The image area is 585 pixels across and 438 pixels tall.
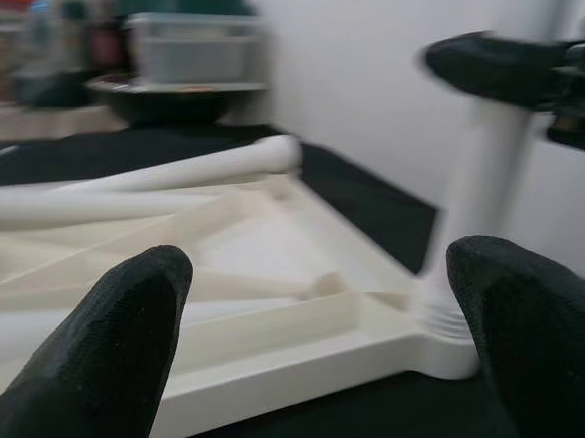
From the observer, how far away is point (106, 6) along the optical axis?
946 mm

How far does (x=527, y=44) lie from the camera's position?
18.6 cm

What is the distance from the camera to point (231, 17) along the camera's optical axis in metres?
0.790

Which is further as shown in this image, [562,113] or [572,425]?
[562,113]

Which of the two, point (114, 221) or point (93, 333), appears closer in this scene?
point (93, 333)

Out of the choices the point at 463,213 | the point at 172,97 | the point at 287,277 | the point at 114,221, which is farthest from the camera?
the point at 172,97

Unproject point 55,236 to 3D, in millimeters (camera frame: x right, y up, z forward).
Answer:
(-211, -16, 361)

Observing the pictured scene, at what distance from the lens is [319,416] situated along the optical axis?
0.782 feet

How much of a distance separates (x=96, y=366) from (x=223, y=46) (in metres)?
0.838

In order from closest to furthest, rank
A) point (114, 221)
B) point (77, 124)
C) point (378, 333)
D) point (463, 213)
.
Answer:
point (463, 213), point (378, 333), point (114, 221), point (77, 124)

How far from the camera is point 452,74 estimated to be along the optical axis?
20.6 cm

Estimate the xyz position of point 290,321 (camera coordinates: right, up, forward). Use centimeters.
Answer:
(-0.1, -7.0, 28.1)

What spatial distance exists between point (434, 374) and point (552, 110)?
171 mm

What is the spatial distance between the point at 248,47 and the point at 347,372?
0.732 meters

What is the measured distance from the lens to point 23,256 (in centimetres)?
33.4

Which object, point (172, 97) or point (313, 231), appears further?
point (172, 97)

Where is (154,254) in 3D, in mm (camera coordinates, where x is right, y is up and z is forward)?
(-30, -8, 87)

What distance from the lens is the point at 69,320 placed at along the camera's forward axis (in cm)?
6.5

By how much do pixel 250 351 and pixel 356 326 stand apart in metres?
0.075

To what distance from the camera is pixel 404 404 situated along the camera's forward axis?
0.817 ft

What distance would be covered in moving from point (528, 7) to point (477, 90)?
4.5 cm

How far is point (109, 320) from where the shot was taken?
0.066 metres

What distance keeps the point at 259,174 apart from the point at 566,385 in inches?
17.65
